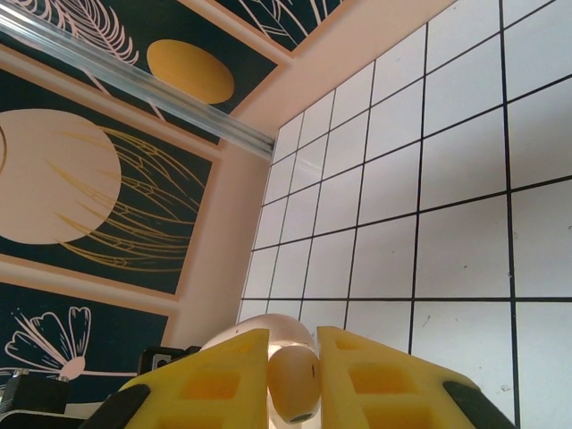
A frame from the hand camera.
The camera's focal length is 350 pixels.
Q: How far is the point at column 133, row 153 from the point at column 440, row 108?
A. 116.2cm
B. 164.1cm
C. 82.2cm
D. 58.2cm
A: D
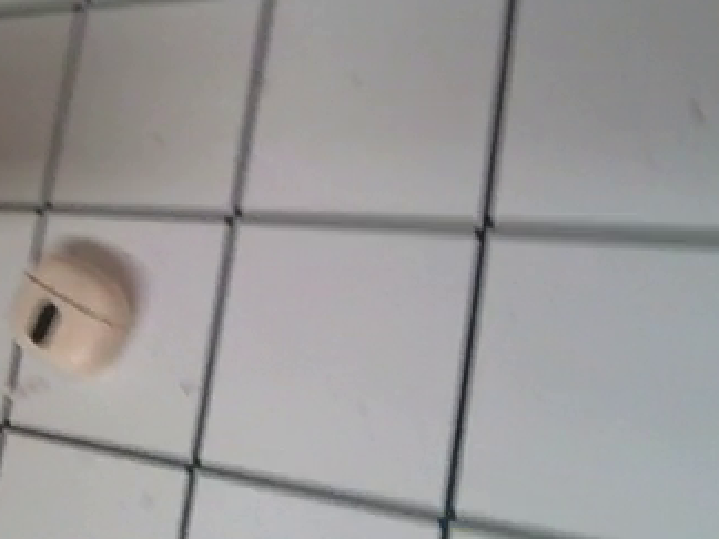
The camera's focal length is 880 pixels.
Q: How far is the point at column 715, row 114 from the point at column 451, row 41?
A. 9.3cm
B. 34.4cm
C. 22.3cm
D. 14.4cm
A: A
